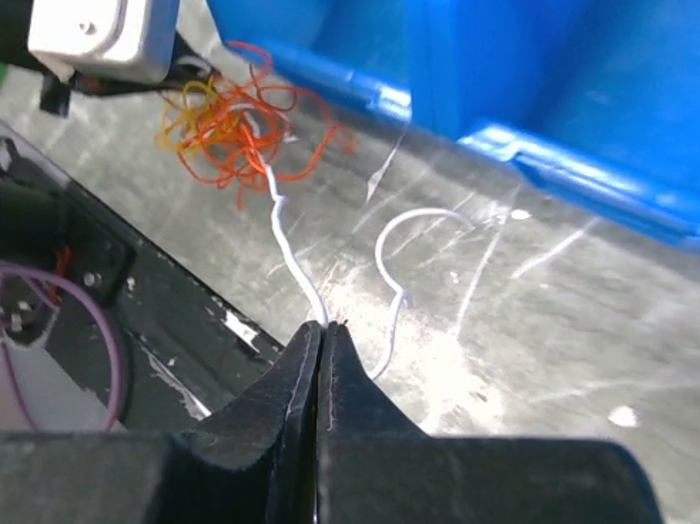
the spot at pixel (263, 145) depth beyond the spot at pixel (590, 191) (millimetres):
140
